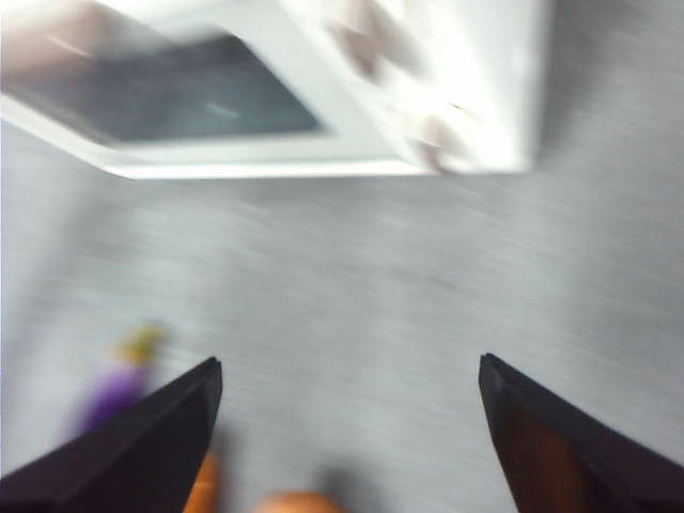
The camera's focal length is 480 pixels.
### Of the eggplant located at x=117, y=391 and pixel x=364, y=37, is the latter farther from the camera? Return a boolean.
false

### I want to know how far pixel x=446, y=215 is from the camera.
31 centimetres

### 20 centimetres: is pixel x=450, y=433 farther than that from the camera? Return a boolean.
true

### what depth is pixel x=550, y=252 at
27 centimetres

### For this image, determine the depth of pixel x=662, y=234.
25 centimetres

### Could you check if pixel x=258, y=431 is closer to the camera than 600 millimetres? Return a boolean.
true

